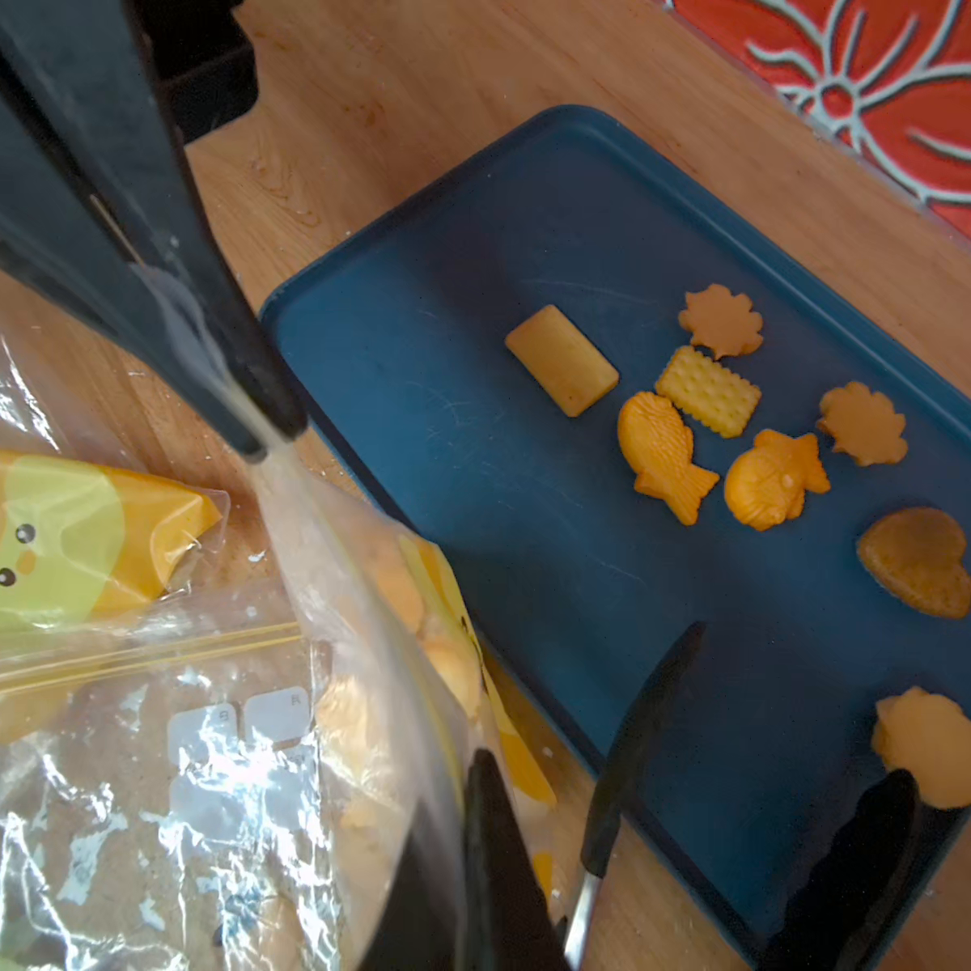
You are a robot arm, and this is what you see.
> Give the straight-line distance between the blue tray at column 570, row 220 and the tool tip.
317mm
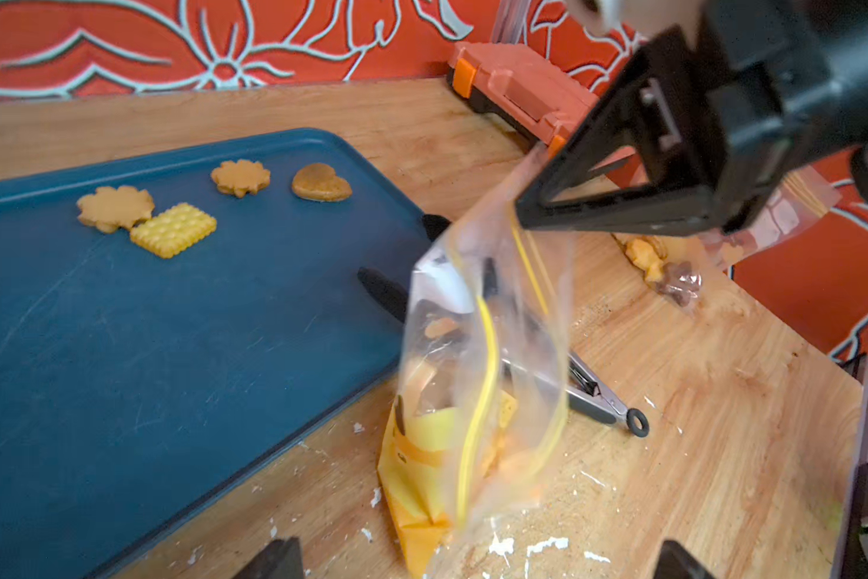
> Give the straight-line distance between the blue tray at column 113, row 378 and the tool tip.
256mm
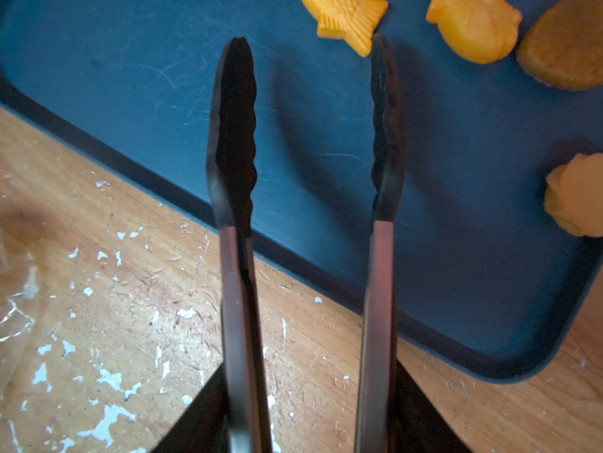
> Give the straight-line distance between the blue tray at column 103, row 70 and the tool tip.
198mm
